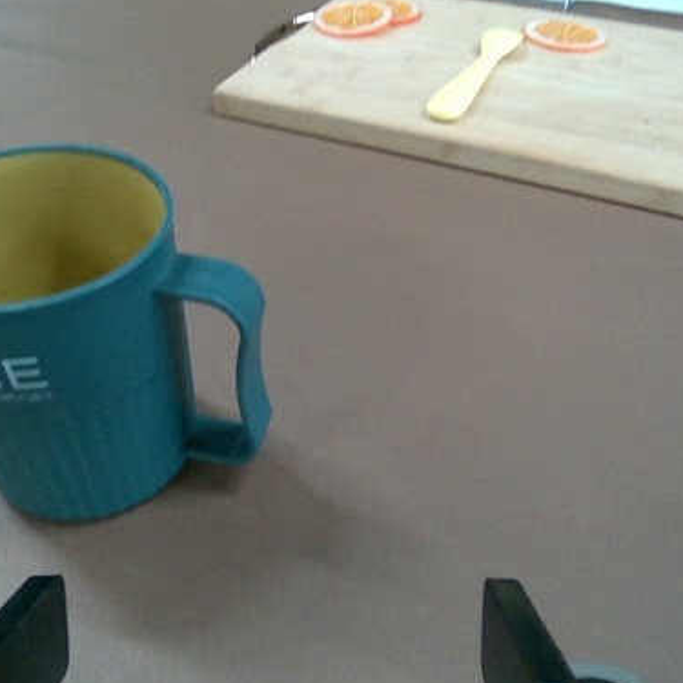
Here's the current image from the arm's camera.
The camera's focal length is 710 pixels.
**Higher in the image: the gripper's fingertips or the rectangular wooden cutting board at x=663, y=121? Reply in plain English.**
The rectangular wooden cutting board at x=663, y=121 is higher in the image.

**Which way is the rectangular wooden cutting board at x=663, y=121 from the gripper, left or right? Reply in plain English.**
I'd say right.

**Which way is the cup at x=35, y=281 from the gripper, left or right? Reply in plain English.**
I'd say left.

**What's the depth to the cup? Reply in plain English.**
The depth is 9.9 in.

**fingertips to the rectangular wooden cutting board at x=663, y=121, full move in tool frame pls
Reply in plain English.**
The gripper should go 8.5 in right, 7.0 in up and 10.7 in forward.

